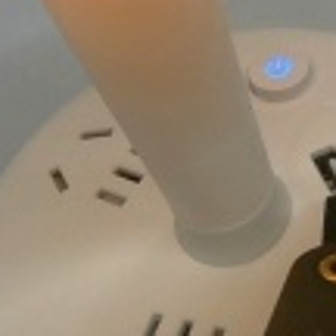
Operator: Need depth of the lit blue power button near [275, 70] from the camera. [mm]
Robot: 160 mm
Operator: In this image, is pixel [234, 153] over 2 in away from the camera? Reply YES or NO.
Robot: YES
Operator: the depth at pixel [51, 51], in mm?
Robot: 236 mm
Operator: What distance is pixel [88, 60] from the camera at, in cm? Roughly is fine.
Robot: 10 cm
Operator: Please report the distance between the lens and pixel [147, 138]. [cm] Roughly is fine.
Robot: 11 cm
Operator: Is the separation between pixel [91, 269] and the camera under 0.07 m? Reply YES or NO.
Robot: NO
